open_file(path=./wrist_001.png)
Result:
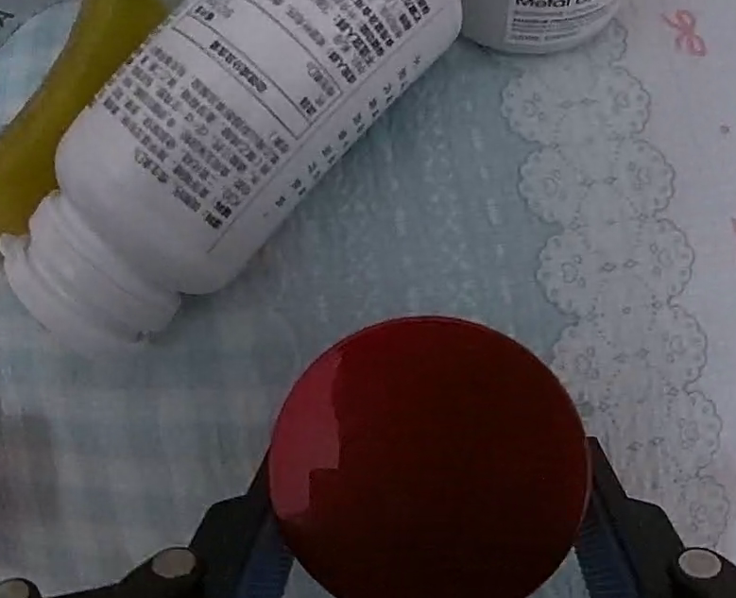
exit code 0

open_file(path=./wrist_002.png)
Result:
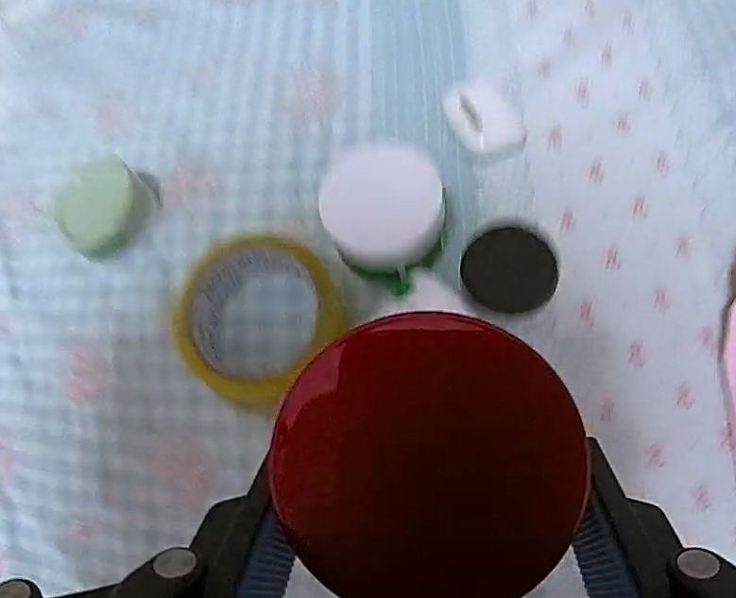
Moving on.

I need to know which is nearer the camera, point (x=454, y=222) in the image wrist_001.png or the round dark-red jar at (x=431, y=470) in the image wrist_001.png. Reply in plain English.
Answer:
Weighing point (x=454, y=222) in the image wrist_001.png against the round dark-red jar at (x=431, y=470) in the image wrist_001.png for camera distance, the nearer is the round dark-red jar at (x=431, y=470) in the image wrist_001.png.
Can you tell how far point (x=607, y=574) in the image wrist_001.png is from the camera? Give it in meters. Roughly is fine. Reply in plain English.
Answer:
Point (x=607, y=574) in the image wrist_001.png has a depth from the camera of 0.08m.
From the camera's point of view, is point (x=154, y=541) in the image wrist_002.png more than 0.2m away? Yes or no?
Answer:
Yes.
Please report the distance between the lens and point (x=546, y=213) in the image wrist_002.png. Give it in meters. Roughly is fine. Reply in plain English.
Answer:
Seen from the camera, point (x=546, y=213) in the image wrist_002.png lies at a depth of 0.34m.
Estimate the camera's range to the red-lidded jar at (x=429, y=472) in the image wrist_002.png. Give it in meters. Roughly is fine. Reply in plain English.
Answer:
The red-lidded jar at (x=429, y=472) in the image wrist_002.png lies at roughly 0.08m from the camera.
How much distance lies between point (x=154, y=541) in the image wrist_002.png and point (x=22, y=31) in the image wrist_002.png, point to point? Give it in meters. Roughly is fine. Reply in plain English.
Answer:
The estimated distance from point (x=22, y=31) in the image wrist_002.png to point (x=154, y=541) in the image wrist_002.png is 0.50m.
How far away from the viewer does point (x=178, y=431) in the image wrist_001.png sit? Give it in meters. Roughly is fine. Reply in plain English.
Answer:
Judging by eye, point (x=178, y=431) in the image wrist_001.png is 0.13m from the camera.
